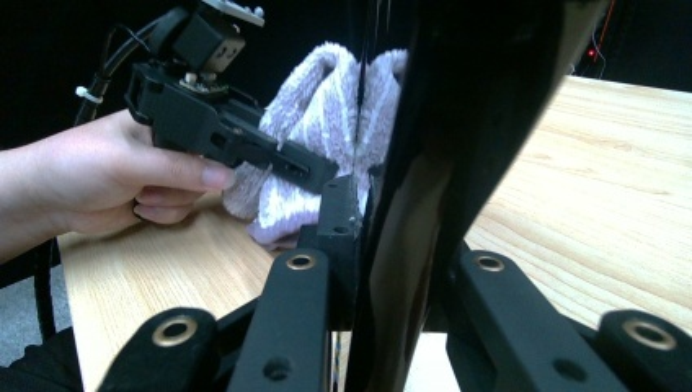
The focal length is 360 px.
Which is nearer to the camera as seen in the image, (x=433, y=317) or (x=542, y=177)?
(x=433, y=317)

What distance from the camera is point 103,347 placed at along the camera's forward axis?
19.6cm

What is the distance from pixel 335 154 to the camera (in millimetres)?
226

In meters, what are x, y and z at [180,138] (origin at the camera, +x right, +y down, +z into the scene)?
(-0.096, -0.033, 0.205)

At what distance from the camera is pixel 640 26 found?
1419 mm

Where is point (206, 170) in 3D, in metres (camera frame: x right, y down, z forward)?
(-0.086, -0.015, 0.218)

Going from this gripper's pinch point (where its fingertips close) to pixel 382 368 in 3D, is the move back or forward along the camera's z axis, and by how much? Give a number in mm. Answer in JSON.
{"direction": "back", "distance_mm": 36}

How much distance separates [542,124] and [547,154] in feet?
0.22

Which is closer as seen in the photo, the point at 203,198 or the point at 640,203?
the point at 640,203

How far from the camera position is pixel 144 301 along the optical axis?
8.71 inches

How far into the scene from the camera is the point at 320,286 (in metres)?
0.07

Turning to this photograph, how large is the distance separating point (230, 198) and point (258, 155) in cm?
4.9

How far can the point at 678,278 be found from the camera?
0.20 meters

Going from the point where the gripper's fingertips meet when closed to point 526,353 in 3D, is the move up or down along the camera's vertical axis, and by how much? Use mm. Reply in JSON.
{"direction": "down", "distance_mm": 16}

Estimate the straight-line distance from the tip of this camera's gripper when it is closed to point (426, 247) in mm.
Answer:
54

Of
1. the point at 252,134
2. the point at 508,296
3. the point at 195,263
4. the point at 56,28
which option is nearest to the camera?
the point at 508,296

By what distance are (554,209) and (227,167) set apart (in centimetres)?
22.8

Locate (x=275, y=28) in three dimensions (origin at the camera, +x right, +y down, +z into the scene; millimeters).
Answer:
(-218, -517, 1093)

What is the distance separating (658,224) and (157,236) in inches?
13.99

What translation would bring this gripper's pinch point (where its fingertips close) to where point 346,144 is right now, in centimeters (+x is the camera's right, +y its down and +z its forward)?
(-0.8, -3.9, 11.0)

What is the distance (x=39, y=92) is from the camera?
739 millimetres

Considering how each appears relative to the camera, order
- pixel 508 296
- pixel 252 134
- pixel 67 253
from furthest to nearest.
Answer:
pixel 67 253 > pixel 252 134 > pixel 508 296

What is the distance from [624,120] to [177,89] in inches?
16.18

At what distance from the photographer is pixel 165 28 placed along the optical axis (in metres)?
0.20

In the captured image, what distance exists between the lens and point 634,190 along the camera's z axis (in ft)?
0.86

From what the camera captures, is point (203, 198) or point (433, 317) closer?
point (433, 317)

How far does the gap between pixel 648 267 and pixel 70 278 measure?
1.212 feet
